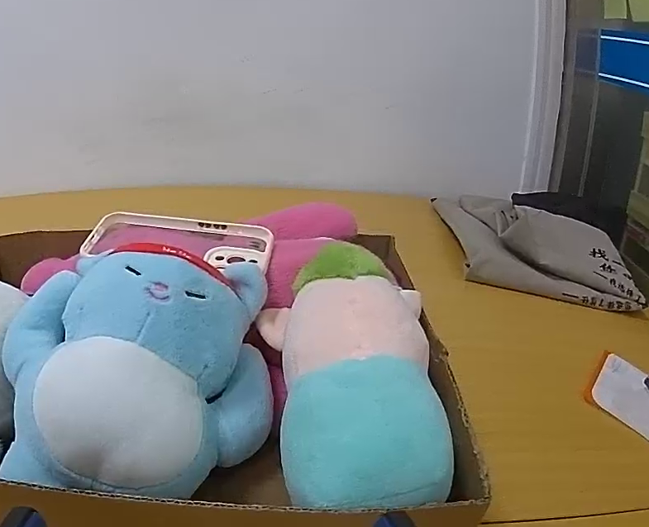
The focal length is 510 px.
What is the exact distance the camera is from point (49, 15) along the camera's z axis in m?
0.815

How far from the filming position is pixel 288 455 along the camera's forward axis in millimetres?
255

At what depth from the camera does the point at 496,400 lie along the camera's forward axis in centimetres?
44.8

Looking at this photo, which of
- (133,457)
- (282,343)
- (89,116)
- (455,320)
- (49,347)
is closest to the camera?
(133,457)

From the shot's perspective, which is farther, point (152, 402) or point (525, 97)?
point (525, 97)

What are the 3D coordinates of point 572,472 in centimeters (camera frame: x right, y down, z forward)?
(21.9, 15.8, 36.9)

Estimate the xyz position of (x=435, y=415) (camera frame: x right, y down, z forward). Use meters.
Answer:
(0.060, 0.076, 0.255)

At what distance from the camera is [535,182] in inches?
41.61

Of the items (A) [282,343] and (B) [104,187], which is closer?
(A) [282,343]

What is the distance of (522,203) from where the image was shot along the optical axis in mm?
912

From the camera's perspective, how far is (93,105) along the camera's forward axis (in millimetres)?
904

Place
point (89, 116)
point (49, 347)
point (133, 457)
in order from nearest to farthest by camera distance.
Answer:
1. point (133, 457)
2. point (49, 347)
3. point (89, 116)

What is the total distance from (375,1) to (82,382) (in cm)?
89.8

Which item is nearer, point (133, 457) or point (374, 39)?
point (133, 457)

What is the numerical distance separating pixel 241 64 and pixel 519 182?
623 millimetres

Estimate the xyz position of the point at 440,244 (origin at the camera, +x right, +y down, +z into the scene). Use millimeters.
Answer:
(188, -36, 814)

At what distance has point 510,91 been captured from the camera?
0.983m

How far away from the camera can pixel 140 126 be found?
935 mm

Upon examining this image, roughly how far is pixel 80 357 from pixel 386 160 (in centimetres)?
85.1

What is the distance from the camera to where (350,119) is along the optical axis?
98.1 cm

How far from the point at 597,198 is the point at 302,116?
645mm

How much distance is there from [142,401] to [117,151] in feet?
2.687

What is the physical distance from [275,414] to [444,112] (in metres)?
0.821
